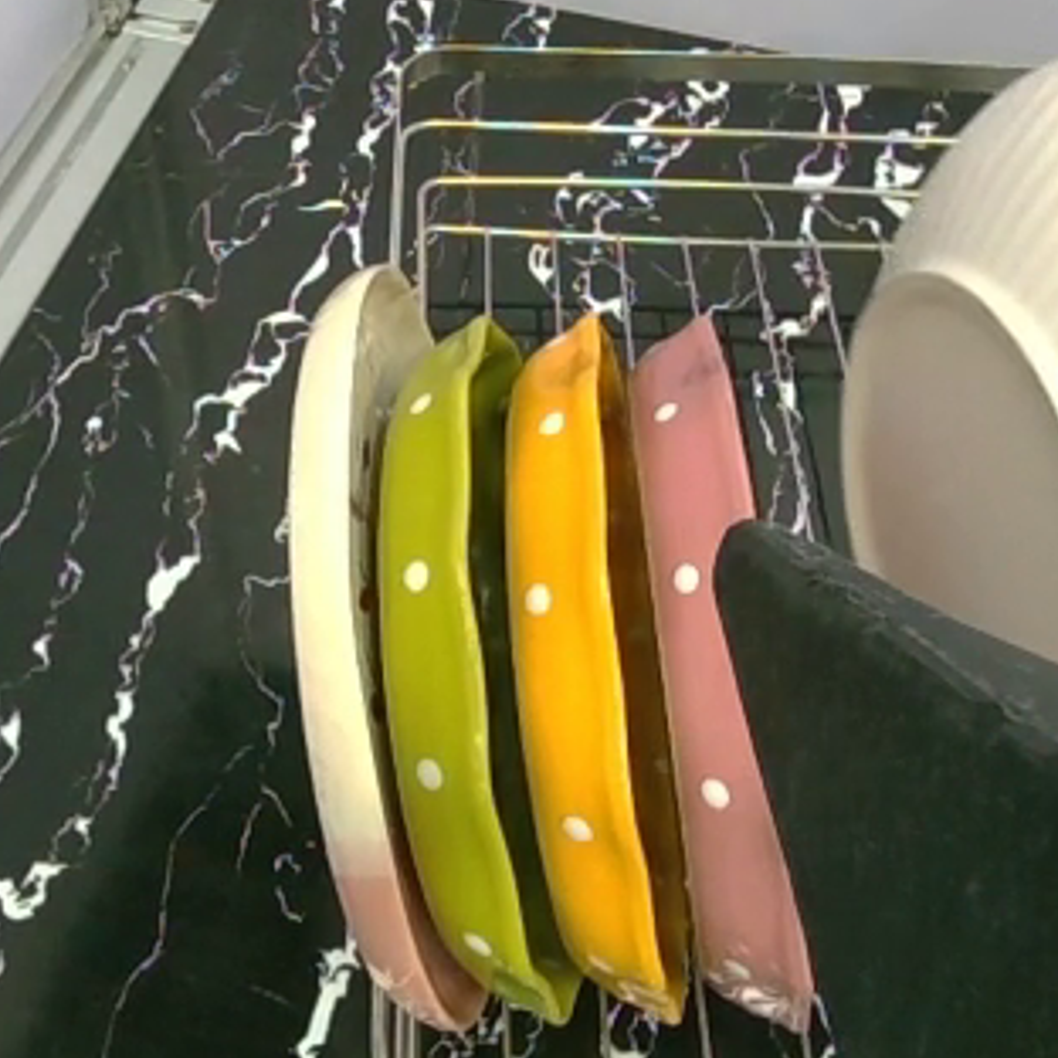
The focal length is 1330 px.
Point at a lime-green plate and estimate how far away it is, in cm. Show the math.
Location: (442, 483)
Opposite edges: (435, 348), (496, 993)
Apparent size = √((496 − 435)² + (993 − 348)²) = 648 px
Real size ≈ 16.0 cm
Distance = focal length × real size ÷ apparent size = 1330 × 16.0 ÷ 648 = 32.8 cm
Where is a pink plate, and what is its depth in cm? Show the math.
Location: (700, 490)
Opposite edges: (678, 332), (760, 1016)
Apparent size = √((760 − 678)² + (1016 − 332)²) = 689 px
Real size ≈ 17.2 cm
Distance = focal length × real size ÷ apparent size = 1330 × 17.2 ÷ 689 = 33.2 cm
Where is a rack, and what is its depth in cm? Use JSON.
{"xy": [662, 191], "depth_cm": 64.9}
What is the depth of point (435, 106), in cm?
68.6
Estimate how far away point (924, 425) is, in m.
0.304
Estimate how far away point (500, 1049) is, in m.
0.412
